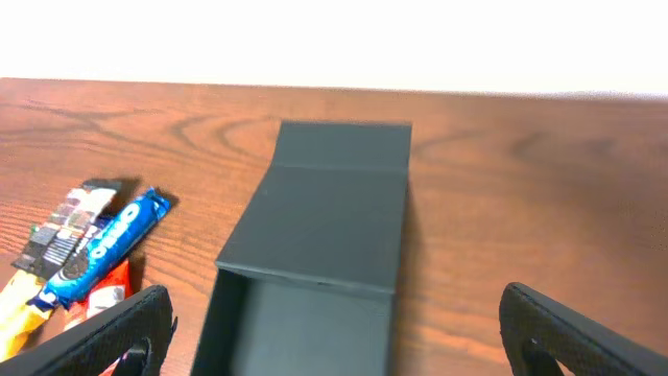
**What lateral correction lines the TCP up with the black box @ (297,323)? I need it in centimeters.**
It's 4.2 cm left.

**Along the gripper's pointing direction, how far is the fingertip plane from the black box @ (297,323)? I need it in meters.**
I'd say 0.236 m.

